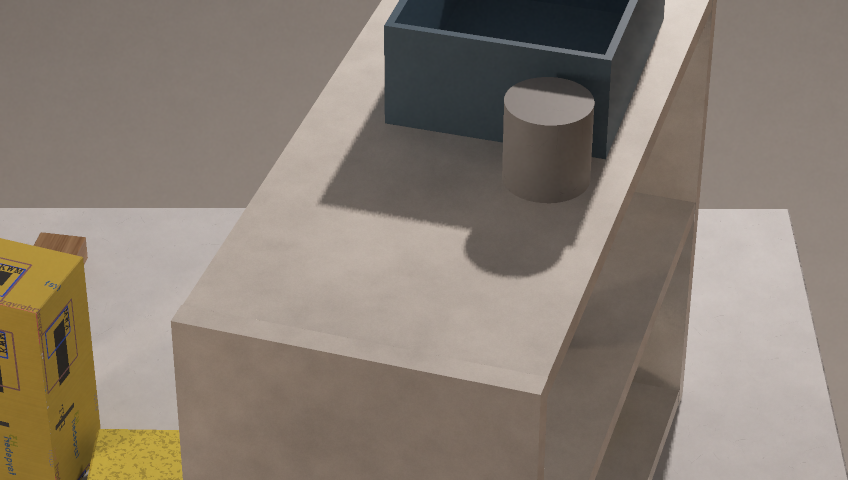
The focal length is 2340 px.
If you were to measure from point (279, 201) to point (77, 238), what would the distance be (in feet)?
2.05

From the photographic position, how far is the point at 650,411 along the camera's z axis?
186.9 cm

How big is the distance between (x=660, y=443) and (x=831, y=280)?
153.5 centimetres

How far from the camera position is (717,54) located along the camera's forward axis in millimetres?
3815

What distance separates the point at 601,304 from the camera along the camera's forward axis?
5.503ft

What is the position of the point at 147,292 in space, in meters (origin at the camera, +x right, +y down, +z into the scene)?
(-0.239, 0.045, 2.021)

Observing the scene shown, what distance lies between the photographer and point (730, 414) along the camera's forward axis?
1891 millimetres

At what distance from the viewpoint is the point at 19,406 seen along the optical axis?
5.728ft

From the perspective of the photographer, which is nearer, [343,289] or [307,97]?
[343,289]

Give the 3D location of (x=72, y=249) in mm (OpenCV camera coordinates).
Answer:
(-305, 8, 2031)

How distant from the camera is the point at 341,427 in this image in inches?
53.71

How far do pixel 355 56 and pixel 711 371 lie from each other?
1.641 ft

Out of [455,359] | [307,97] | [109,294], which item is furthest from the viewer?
[307,97]

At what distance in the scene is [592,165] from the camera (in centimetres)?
149.0

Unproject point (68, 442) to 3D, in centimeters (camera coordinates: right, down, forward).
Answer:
(-27.1, 15.4, 178.6)

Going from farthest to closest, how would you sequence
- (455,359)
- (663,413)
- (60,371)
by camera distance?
1. (663,413)
2. (60,371)
3. (455,359)

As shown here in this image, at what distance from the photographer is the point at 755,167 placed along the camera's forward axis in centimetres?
354.9

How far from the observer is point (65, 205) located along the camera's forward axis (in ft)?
11.36

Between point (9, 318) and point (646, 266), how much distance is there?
465 mm

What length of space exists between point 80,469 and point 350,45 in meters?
2.08

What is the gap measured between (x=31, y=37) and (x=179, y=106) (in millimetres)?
335

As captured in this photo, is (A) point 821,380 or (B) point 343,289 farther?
(A) point 821,380

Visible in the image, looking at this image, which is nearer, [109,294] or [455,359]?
[455,359]
